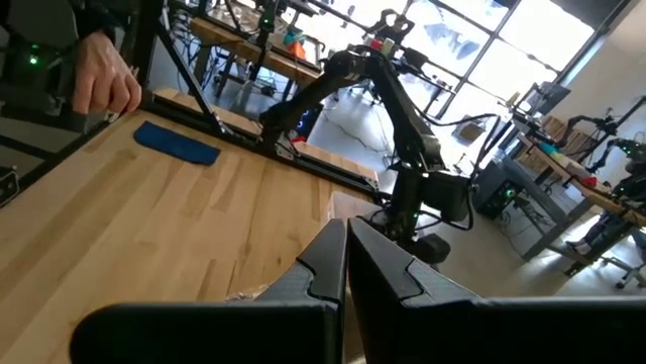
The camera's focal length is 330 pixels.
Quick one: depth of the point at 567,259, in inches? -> 140.8 inches
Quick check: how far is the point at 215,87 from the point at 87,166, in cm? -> 267.5 centimeters
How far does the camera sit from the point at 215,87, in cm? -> 311.1 centimeters
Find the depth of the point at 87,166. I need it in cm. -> 63.1 centimeters
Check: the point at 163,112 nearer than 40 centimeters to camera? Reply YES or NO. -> NO
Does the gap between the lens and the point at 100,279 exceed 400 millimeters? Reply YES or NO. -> YES
